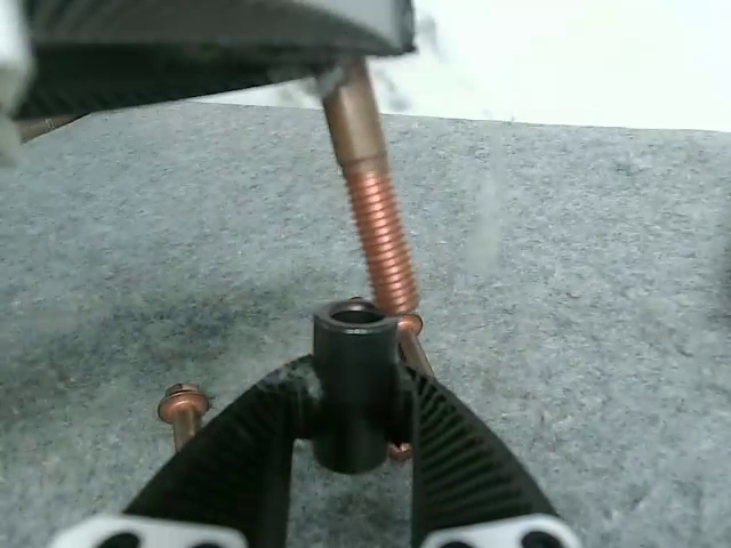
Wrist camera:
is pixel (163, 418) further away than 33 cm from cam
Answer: no
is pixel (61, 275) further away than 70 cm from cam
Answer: no
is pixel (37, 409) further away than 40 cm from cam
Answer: no
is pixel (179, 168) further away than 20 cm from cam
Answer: yes
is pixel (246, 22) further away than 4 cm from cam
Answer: yes
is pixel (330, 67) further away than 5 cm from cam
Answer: yes
